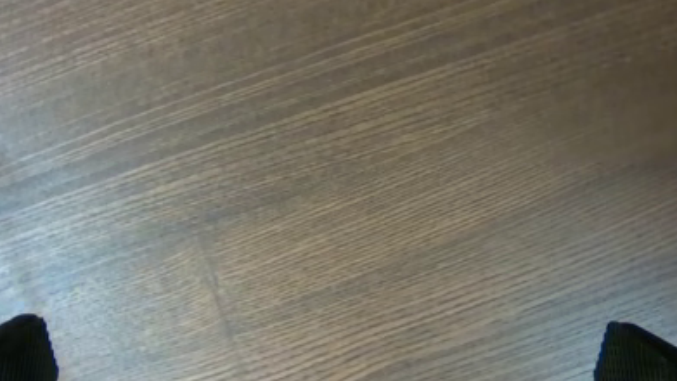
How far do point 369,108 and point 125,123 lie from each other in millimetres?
130

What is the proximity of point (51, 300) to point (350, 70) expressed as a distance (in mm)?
200

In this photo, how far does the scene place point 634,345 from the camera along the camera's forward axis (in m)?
0.09

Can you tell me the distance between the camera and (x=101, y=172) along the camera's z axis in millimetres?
296

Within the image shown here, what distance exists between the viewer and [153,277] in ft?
0.98

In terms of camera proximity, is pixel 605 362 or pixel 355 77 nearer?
pixel 605 362

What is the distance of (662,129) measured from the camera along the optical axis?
0.30 m

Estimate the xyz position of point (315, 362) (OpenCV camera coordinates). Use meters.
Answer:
(-0.012, 0.090, 0.304)

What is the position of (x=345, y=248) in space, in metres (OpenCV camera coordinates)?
(0.003, 0.030, 0.301)

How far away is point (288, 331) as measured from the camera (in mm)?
303

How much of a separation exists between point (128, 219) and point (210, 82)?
0.277 feet

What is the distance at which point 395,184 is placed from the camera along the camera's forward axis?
300 mm

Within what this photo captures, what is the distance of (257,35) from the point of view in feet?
0.96

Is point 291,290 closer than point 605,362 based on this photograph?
No

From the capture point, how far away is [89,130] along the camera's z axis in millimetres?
294

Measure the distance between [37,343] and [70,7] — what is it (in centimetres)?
25.3

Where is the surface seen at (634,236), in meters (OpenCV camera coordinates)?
(0.157, 0.024, 0.304)

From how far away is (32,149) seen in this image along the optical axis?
11.58 inches

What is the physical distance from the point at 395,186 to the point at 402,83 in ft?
0.18

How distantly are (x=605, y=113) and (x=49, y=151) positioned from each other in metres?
0.30

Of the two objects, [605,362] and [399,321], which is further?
[399,321]
